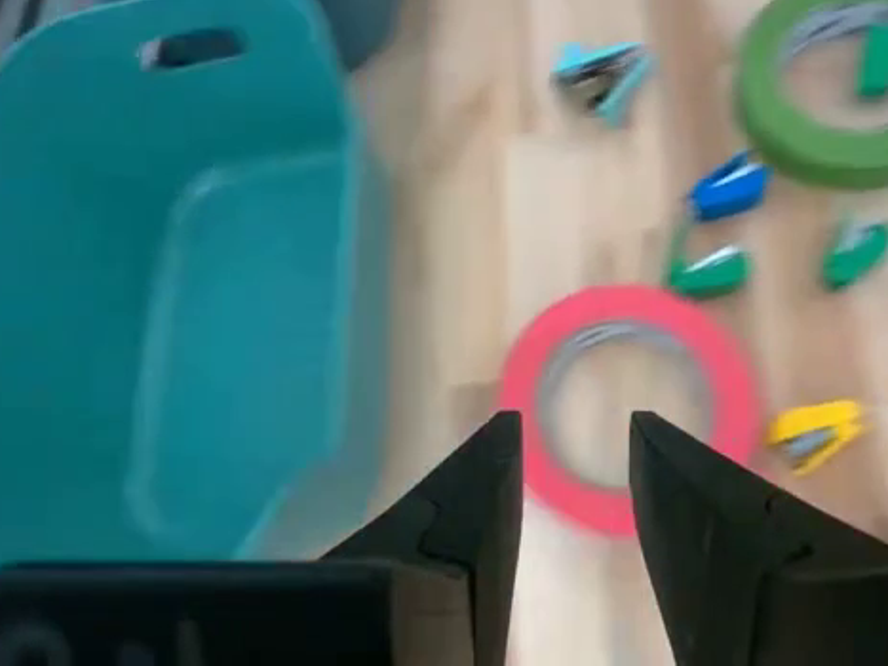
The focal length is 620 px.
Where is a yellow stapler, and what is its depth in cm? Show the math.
Location: (816, 429)
Endpoints: (784, 454), (848, 400)
Size in pixels = √((848 - 784)² + (454 - 400)²) = 84 px
True size ≈ 3.7 cm
Distance from the camera = focal length · true size / size in pixels = 620 · 3.7 / 84 = 27.3 cm
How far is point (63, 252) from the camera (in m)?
0.33
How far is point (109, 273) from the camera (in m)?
0.35
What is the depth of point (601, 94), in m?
0.36
